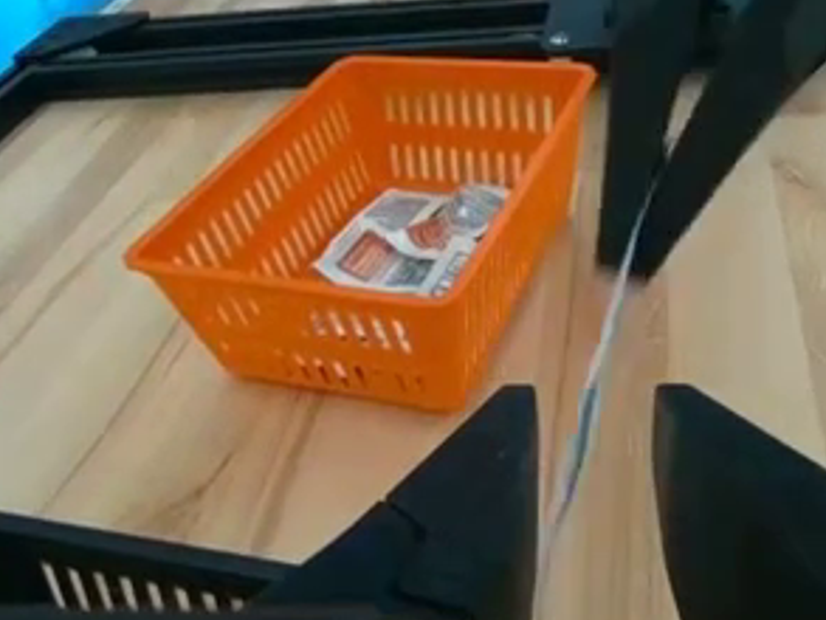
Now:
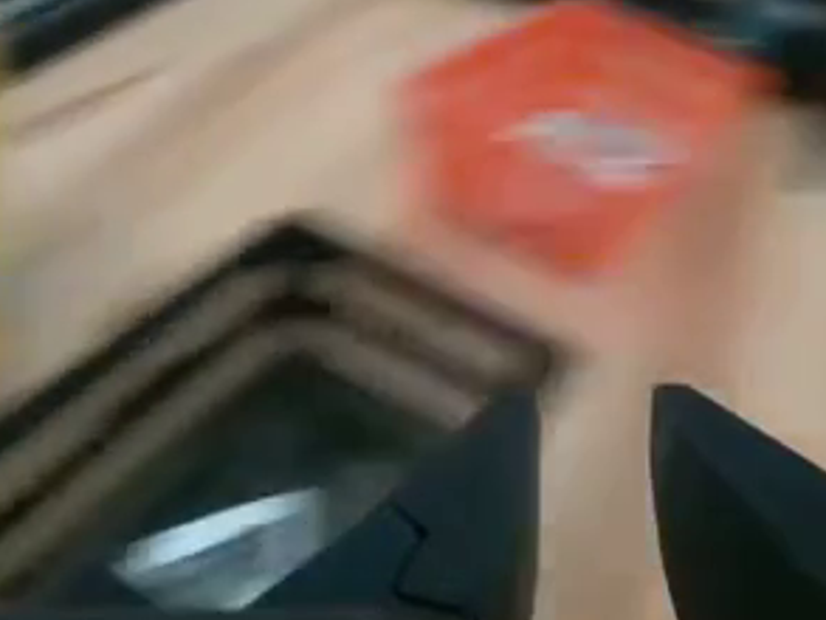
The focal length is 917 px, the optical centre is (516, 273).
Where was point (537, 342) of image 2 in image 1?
hidden
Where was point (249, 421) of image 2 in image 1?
out of view
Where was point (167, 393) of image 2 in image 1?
out of view
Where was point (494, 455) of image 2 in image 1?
on the gripper
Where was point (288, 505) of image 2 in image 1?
out of view
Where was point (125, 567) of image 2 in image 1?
out of view
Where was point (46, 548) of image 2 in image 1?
out of view
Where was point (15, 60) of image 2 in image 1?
out of view
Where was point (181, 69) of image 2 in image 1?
out of view
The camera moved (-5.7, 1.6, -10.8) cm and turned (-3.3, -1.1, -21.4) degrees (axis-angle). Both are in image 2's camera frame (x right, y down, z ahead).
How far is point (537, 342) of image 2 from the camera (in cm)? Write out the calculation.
Match in image 1: hidden, so can't triangulate
Estimated depth ≈ 29.0 cm
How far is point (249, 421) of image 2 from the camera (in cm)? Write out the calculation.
Match in image 1: out of view, so can't triangulate
Estimated depth ≈ 30.9 cm
